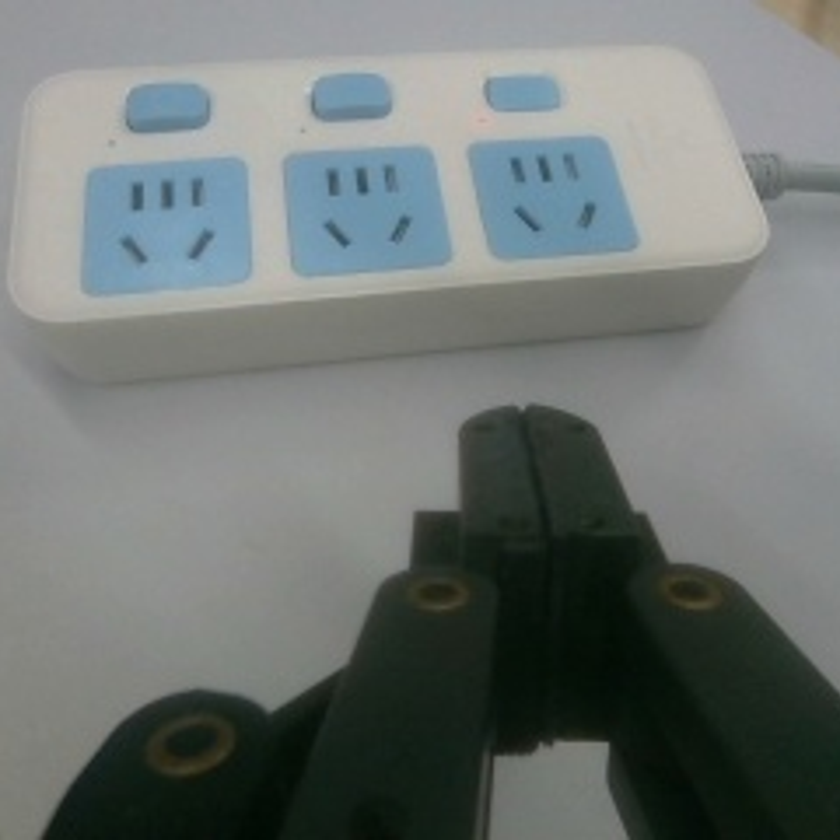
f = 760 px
The physical width of the power strip seen at <390, 201> comes out to 7.4 cm.
In the real world, the longest dimension of the power strip seen at <390, 201> is about 16.4 cm.
